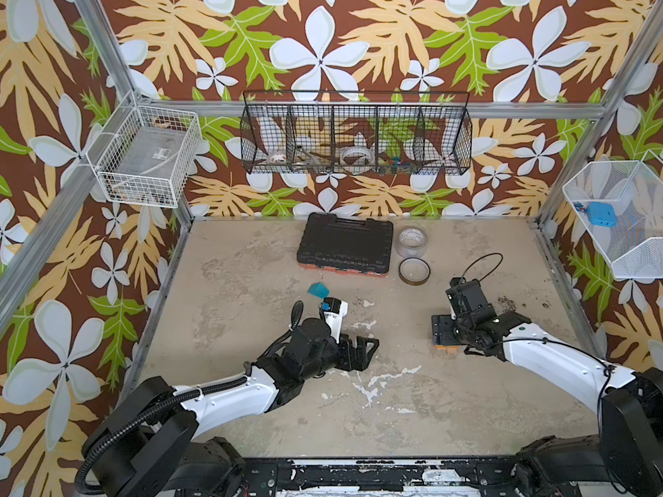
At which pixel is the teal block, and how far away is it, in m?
(317, 289), 1.031 m
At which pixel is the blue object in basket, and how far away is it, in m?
(600, 213), 0.873 m
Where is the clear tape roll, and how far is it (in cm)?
(411, 241), 116.4 cm
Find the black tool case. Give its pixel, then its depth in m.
(360, 247), 1.087 m
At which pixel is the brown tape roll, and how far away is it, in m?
(413, 271), 1.093 m
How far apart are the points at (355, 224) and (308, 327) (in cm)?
54.4
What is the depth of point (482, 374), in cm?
90.9
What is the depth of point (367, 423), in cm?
83.3
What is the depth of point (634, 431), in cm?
42.4
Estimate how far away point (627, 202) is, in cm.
89.3
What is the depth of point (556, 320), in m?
0.99
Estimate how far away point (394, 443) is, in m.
0.81
